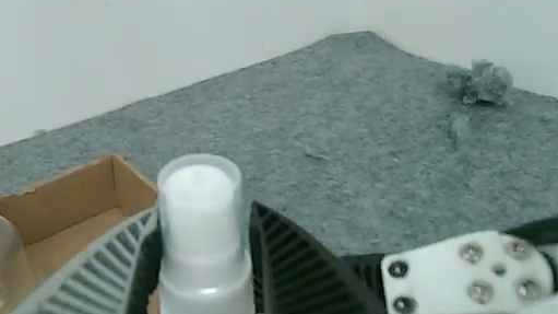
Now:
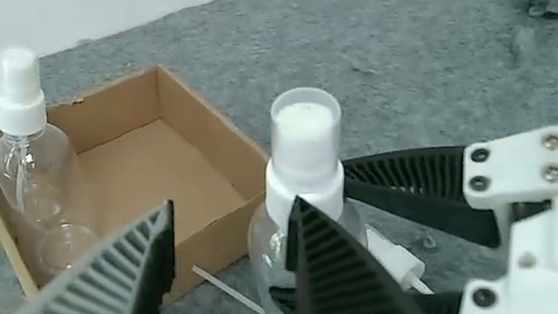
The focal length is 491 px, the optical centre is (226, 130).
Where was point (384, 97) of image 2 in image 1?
[335, 181]
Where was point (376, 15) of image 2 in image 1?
[324, 105]
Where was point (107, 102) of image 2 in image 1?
[59, 191]
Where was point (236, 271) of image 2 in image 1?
out of view
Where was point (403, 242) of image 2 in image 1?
out of view
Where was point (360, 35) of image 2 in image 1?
[310, 123]
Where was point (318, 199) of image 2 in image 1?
moved
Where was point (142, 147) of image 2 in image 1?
[94, 237]
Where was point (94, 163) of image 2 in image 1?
[43, 256]
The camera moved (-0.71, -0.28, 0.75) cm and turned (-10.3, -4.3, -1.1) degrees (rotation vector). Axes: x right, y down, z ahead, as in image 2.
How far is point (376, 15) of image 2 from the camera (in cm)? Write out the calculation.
Match in image 1: (324, 105)
Lens distortion: small
Corrected for the turn = (324, 105) rotated by (10.3, 4.3, 1.1) degrees = (368, 16)
Shift in x = 368 − 376 = -8 px, too small to triangulate
Depth by eye ≈ 56.6 cm
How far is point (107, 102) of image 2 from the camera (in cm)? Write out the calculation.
Match in image 1: (59, 191)
Lens distortion: small
Corrected for the turn = (59, 191) rotated by (10.3, 4.3, 1.1) degrees = (100, 99)
Shift in x = 100 − 107 = -7 px, too small to triangulate
Depth by eye ≈ 38.1 cm
